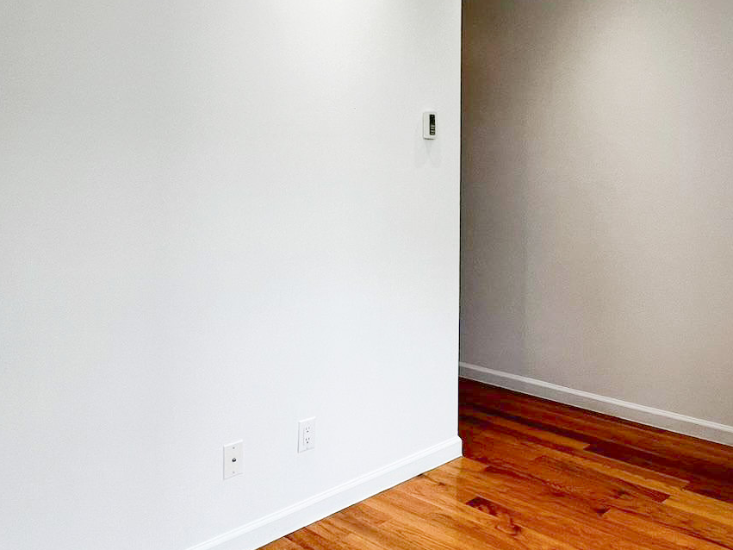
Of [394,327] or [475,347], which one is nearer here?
[394,327]

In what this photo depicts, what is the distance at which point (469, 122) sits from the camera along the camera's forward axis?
4769mm

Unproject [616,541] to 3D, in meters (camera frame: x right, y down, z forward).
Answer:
(0.93, 0.95, 2.71)

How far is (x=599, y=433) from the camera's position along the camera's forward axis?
384 centimetres

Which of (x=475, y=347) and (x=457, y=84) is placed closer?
(x=457, y=84)

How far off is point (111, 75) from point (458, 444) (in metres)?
2.20

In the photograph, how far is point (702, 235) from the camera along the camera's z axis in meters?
3.53

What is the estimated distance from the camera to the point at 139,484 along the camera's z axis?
8.67 feet

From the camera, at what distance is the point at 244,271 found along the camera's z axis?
2793 mm

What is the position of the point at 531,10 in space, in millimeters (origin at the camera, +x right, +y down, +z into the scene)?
(1005, -1601, 4247)

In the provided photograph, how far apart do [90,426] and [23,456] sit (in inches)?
6.9

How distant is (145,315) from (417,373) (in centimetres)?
129

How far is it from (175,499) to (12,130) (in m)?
1.26

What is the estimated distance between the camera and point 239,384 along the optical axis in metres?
2.83

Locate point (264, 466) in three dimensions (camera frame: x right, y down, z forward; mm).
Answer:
(-318, 664, 2940)

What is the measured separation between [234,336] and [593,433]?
6.65 ft

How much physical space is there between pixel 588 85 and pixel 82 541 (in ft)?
10.1

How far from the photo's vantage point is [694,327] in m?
3.63

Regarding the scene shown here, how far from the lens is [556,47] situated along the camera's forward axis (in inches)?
162

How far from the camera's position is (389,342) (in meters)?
3.30
